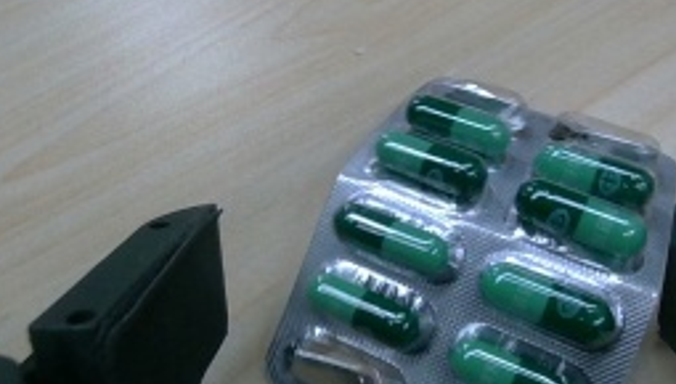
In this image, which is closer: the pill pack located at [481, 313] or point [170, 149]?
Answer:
Looking at the pill pack located at [481, 313] and point [170, 149], what sits nearer the lens is the pill pack located at [481, 313].
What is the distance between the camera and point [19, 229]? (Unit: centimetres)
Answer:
In camera coordinates, point [19, 229] has a depth of 13.9 cm.
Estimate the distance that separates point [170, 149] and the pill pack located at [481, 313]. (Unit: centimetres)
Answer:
Taking depth into account, point [170, 149] and the pill pack located at [481, 313] are 8.5 cm apart.
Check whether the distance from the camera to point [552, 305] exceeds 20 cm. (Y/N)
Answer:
N
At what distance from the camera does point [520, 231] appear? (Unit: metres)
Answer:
The distance from the camera to point [520, 231] is 0.103 m.
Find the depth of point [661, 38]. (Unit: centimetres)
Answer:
Measured from the camera, point [661, 38] is 13.8 cm away.
